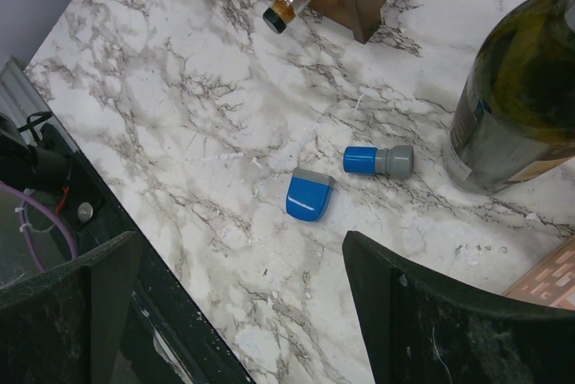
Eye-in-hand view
Along the gripper's pointing direction, the wine bottle located at (522, 119) lies ahead of the fingertips by 52 millimetres.
To line the gripper up with the small blue plastic cap located at (359, 155), it needs to move 109 millimetres to the right.
The forward distance from the fingertips along the tool axis to the small blue plastic cap located at (359, 155) is 169 millimetres.
Horizontally, the wine bottle located at (522, 119) is offset from the gripper to the right.
